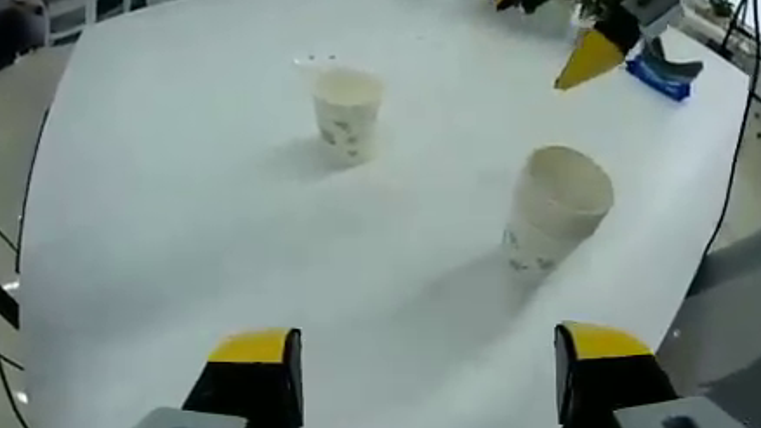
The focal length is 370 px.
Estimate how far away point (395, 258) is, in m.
0.320
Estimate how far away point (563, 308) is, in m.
0.300
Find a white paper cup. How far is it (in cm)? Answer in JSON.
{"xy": [344, 94], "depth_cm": 35.9}
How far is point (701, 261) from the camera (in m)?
0.365
